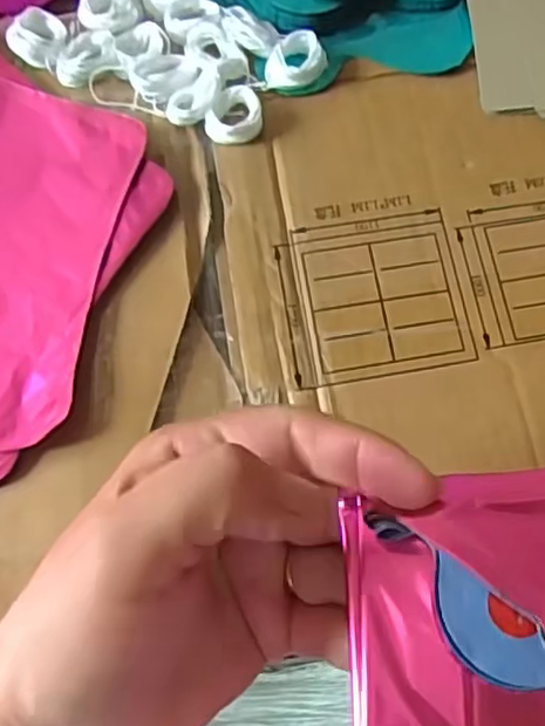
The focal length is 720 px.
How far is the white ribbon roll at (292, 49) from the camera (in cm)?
37.5
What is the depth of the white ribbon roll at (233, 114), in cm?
36.3
